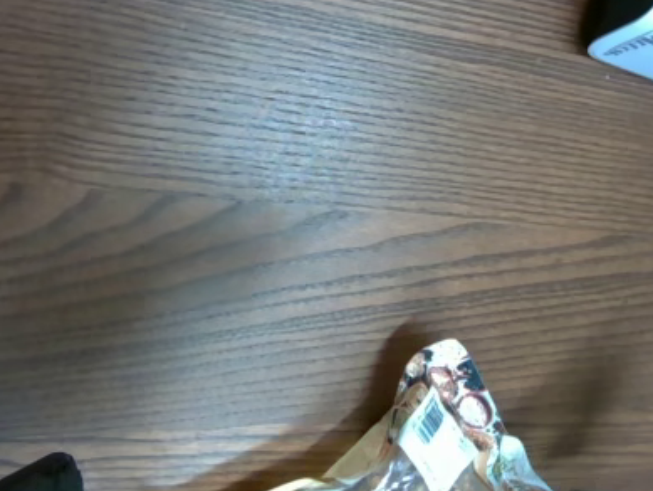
> To grasp the white label, what opening width is needed? Roughly is fine.
3 cm.
> How long is the white label please? Roughly is fine.
4 cm.
